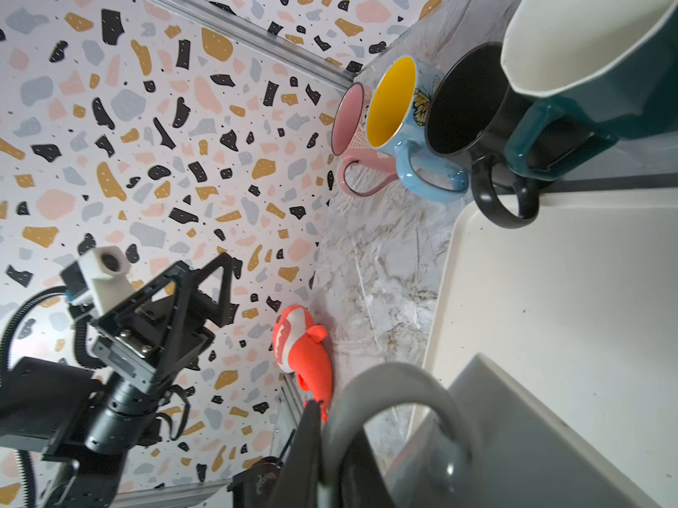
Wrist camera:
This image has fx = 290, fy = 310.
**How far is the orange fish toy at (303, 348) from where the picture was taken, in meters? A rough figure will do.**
Estimated at 0.54 m.

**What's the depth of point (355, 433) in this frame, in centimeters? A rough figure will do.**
It's 7 cm away.

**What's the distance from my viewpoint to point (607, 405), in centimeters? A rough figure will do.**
Somewhere near 20 cm.

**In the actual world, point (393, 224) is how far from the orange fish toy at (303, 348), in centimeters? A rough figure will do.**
It's about 28 cm.

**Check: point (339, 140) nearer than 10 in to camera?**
No

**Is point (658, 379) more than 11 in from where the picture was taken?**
No

